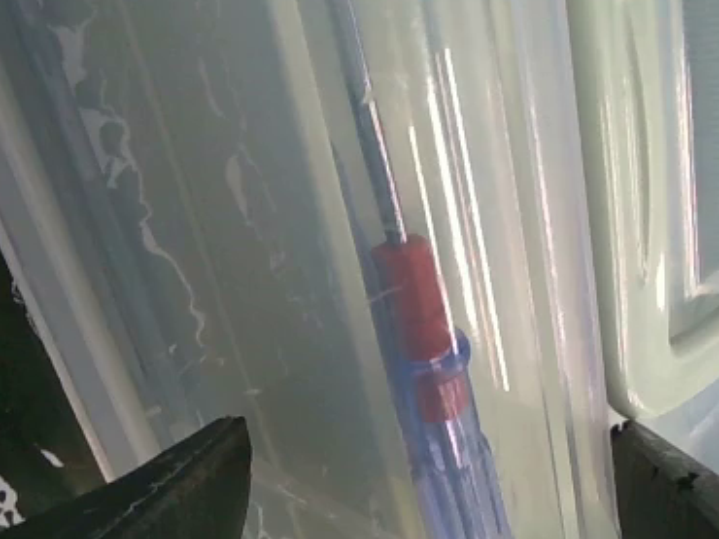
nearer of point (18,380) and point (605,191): point (605,191)
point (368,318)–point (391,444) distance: 23 millimeters
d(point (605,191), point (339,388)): 55 millimeters
